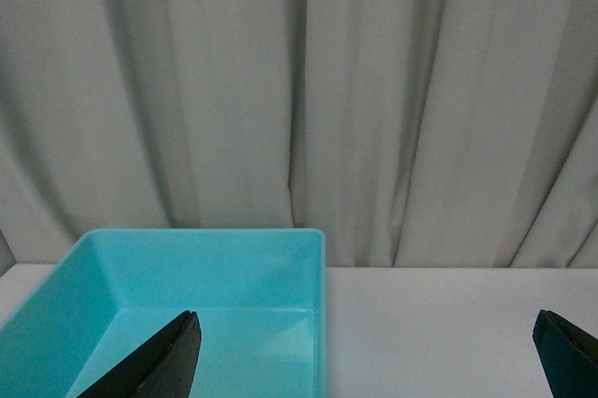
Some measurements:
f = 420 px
[request] Please report the distance between the fingertips and the turquoise bin @ <322, 284>.
a: 25.4 cm b: 3.5 cm c: 13.1 cm d: 6.7 cm
[reply] a
